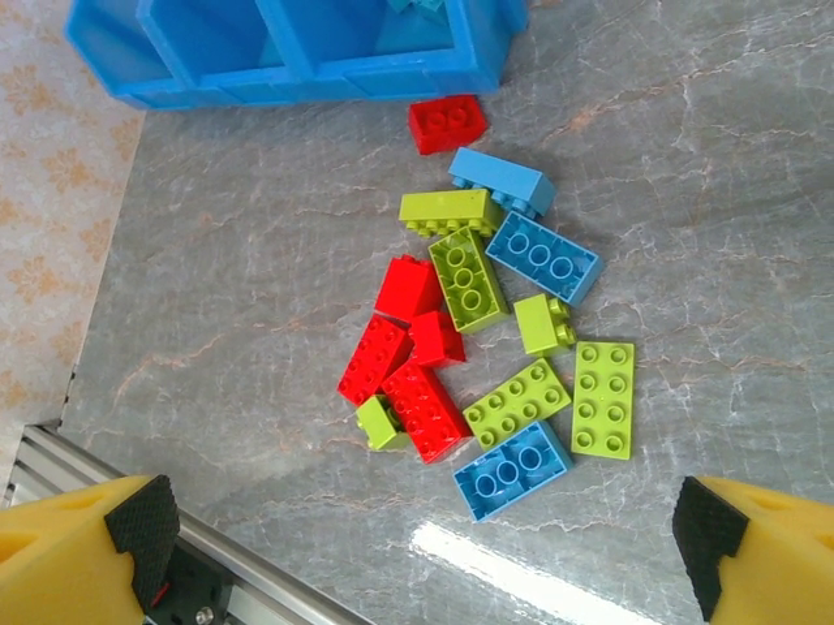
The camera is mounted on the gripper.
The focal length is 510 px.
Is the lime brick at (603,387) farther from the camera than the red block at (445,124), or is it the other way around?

red block

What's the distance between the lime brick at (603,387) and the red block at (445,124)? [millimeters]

210

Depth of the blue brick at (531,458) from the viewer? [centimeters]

29.4

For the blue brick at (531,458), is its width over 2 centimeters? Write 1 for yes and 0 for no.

1

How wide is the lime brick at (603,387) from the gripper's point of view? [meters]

0.031

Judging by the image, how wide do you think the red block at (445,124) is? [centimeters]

3.6

